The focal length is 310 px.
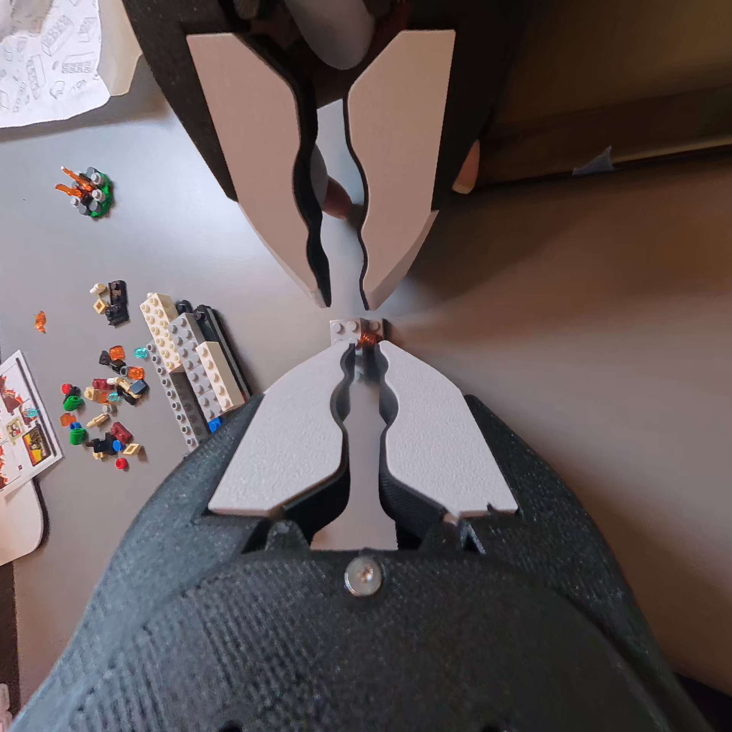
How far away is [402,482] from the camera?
69 mm

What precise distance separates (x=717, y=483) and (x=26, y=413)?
43.1 centimetres

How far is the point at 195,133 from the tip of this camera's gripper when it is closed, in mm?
95

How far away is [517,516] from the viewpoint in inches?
2.49

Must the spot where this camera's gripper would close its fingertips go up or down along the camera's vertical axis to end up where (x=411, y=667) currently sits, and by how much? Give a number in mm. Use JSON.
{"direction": "down", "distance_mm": 49}

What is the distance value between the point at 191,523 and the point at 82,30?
1.127ft

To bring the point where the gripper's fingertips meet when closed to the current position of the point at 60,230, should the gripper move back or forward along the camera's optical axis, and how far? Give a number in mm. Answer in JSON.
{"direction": "forward", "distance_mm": 92}

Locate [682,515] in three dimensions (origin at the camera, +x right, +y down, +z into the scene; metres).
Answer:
(0.128, 0.060, 0.124)

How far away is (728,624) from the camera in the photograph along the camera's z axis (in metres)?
0.120

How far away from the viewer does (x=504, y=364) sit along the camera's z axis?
14.4 cm

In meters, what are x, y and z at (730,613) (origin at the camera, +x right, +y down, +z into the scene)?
(0.143, 0.097, 0.120)

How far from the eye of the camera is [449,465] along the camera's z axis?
0.241 ft

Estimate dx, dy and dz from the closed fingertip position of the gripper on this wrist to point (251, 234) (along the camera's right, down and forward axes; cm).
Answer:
(-6.8, -7.0, 4.0)

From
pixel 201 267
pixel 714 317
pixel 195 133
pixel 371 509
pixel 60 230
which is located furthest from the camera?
pixel 60 230

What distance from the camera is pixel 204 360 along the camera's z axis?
0.569 ft

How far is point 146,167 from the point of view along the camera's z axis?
20.7 centimetres

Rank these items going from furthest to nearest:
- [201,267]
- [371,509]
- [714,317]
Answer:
1. [201,267]
2. [371,509]
3. [714,317]

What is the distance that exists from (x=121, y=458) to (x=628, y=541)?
0.987ft

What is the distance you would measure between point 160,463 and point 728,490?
0.979 ft

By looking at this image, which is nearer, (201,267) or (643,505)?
(643,505)

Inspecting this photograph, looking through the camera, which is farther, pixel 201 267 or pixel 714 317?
pixel 201 267

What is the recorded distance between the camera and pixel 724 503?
12.0cm

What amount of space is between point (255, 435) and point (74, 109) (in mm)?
291

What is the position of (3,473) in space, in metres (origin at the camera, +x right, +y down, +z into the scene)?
(-0.303, 0.090, 0.257)

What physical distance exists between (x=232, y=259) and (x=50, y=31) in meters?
0.228

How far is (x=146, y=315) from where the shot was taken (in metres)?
0.192

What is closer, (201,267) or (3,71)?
(201,267)
